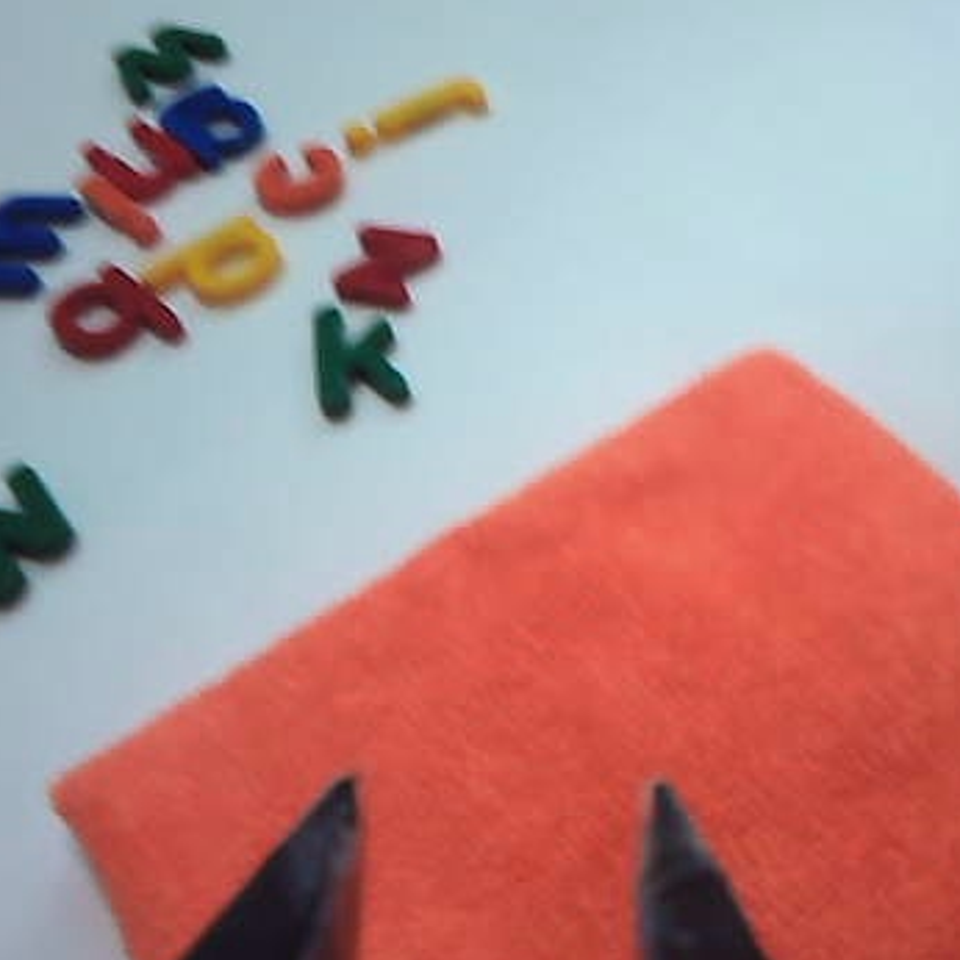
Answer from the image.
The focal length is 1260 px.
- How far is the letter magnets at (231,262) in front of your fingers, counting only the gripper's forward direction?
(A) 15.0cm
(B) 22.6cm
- (B)
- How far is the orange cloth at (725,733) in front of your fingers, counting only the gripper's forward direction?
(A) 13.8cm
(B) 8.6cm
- (B)
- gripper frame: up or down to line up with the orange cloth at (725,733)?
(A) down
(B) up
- (A)
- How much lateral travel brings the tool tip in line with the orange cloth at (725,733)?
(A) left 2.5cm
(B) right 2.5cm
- (B)
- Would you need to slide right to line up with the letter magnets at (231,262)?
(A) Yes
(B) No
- (B)
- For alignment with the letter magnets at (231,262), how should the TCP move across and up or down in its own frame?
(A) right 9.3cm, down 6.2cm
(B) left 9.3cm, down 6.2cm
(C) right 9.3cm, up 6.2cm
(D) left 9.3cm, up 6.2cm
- (B)
